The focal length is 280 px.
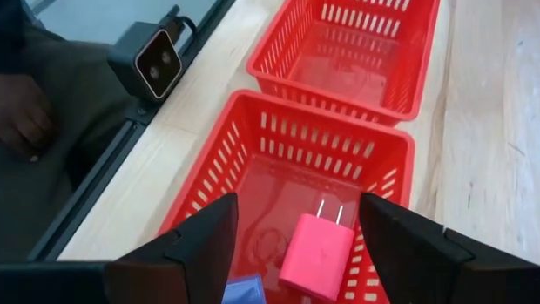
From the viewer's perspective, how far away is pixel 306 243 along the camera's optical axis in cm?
16.0

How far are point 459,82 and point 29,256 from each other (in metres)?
0.362

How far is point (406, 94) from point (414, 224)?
142 millimetres

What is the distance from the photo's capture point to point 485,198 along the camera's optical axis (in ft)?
0.658

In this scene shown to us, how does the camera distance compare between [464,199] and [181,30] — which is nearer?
[464,199]

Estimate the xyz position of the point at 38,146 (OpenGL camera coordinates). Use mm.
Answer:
(-371, 8, -449)

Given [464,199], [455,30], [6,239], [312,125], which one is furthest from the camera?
[6,239]

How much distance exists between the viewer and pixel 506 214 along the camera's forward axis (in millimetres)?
194

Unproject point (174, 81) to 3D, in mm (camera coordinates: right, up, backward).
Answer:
(-83, 61, -247)

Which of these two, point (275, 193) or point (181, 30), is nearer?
point (275, 193)

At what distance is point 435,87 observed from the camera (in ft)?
0.822

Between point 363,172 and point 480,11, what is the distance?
25.1 cm

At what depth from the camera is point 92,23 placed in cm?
147.7

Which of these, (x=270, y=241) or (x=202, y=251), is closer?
(x=202, y=251)

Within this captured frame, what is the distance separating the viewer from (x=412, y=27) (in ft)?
0.814

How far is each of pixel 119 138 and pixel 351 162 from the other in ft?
0.596

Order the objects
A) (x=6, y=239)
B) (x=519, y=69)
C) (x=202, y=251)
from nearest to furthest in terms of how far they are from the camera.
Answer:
(x=202, y=251), (x=519, y=69), (x=6, y=239)

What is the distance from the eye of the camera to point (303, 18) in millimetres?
259

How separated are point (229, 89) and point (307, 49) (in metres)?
0.088

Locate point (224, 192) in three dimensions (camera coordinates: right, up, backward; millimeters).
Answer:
(-31, -27, -191)

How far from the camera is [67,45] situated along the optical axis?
0.509 m

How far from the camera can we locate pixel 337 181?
0.678 ft

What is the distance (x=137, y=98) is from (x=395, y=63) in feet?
0.763
